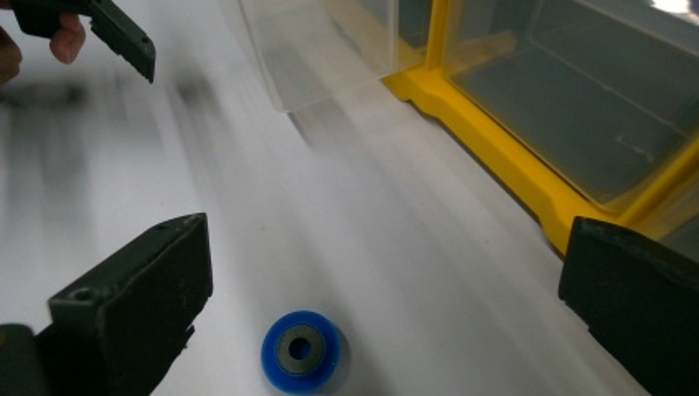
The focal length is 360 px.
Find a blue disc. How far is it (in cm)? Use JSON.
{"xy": [302, 340], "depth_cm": 13.8}
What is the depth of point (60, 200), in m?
0.195
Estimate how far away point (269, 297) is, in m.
0.154
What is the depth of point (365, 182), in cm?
19.0
